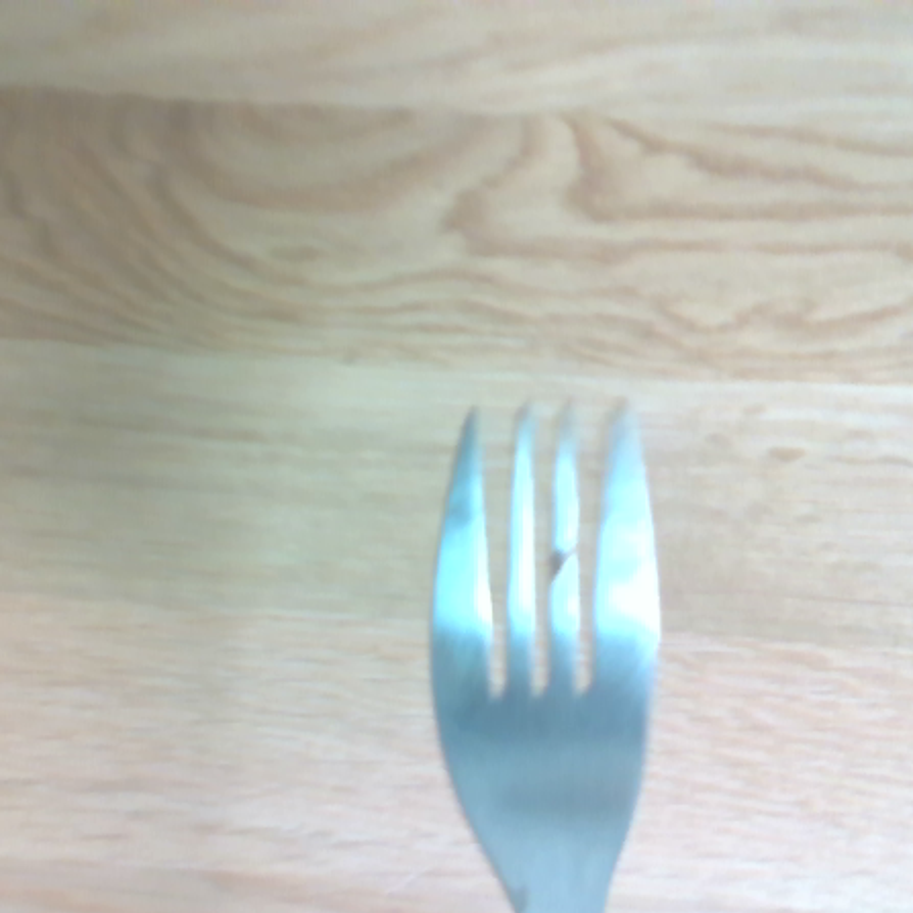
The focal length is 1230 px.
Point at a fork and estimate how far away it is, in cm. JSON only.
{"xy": [542, 760], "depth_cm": 24.9}
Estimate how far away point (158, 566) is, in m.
0.25
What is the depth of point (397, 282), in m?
0.26
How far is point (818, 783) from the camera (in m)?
0.25
